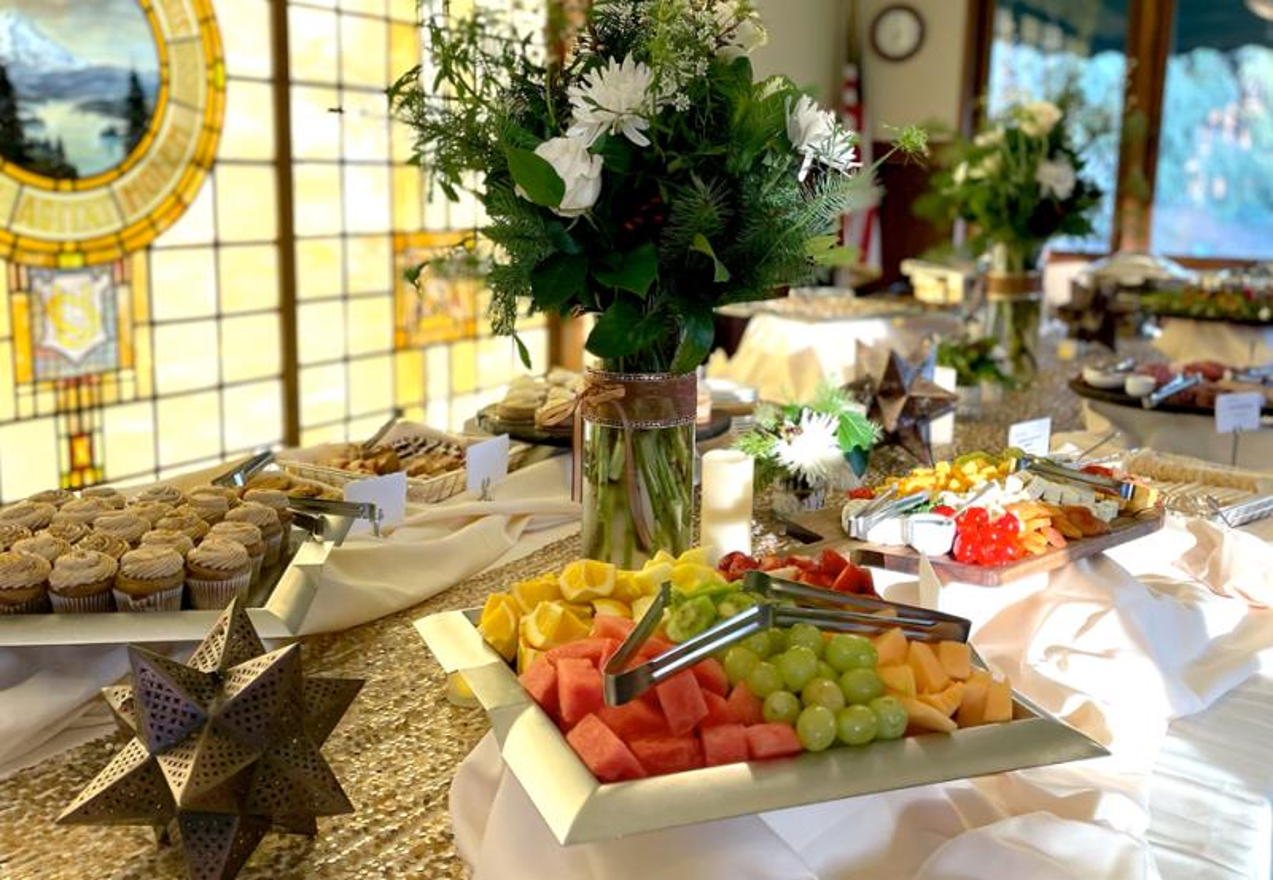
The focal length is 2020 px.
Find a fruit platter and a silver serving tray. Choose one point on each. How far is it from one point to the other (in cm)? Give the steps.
Fruit platter: at (731, 689), depth ≈ 132.6 cm
Silver serving tray: at (731, 782), depth ≈ 124.4 cm
Offset in the image plane ≈ 4.7 cm
Depth offset = 132.6 - 124.4 = 8.2 cm
Distance = sqrt(offset in the image plane^2 + depth offset^2) = sqrt(4.7^2 + 8.2^2) = 9.5 cm
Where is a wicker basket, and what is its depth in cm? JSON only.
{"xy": [416, 486], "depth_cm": 200.7}
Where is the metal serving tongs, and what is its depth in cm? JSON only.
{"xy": [764, 619], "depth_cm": 131.0}
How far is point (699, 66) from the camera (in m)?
1.61
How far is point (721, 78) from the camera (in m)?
1.62
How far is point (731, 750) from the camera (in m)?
1.27
